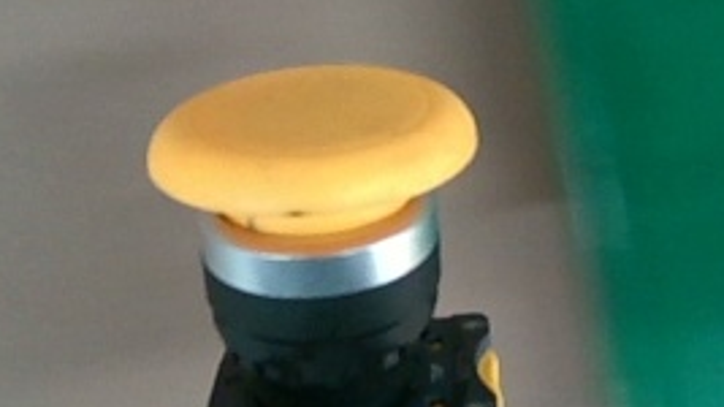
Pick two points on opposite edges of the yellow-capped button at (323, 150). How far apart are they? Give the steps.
Physical span: about 3.9 cm
Edges: (150, 150), (475, 150)
Span in pixels = 475 - 150 = 325 px
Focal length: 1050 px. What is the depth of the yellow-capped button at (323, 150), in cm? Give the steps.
Depth = focal length * physical span / span in pixels = 1050 * 3.9 / 325 = 12.6 cm
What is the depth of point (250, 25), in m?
0.260
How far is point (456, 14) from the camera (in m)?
0.263
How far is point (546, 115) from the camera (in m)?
0.274
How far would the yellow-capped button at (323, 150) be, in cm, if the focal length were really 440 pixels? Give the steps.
Depth = focal length * physical span / span in pixels = 440 * 3.9 / 325 = 5.3 cm
